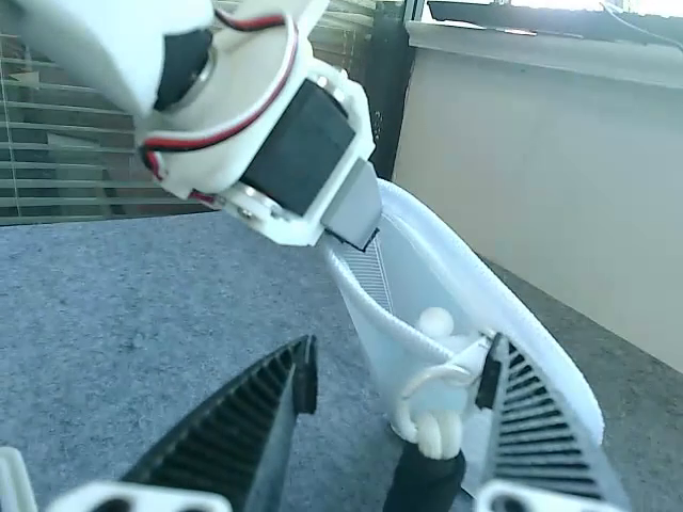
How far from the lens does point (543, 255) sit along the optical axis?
56.3 cm

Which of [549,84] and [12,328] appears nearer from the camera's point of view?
[12,328]

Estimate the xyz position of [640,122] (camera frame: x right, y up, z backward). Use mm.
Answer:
(275, 130, -464)

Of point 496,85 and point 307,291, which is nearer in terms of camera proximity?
point 307,291

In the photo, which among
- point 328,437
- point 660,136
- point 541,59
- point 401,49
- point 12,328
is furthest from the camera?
point 401,49

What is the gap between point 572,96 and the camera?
1.704 ft

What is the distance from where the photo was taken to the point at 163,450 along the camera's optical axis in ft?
0.28

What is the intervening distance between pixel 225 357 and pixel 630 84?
0.45 meters

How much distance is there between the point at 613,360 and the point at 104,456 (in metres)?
0.39

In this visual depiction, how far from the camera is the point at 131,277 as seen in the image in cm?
44.7

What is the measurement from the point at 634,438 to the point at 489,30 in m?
0.47

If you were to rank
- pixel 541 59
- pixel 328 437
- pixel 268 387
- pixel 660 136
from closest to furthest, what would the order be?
1. pixel 268 387
2. pixel 328 437
3. pixel 660 136
4. pixel 541 59

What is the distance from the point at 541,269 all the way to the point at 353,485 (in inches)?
14.94

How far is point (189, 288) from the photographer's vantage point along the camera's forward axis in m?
0.44

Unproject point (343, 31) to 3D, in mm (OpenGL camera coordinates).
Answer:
(-17, 330, -707)

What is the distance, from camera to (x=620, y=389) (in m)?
0.38

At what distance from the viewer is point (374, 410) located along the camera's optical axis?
0.33 m

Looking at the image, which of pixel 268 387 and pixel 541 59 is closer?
pixel 268 387

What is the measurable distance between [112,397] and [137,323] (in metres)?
0.09

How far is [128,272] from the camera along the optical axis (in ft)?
1.49

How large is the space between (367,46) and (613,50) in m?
0.37

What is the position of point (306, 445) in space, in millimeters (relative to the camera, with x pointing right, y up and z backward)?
(-29, -114, -291)

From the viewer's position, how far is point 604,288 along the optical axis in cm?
50.3
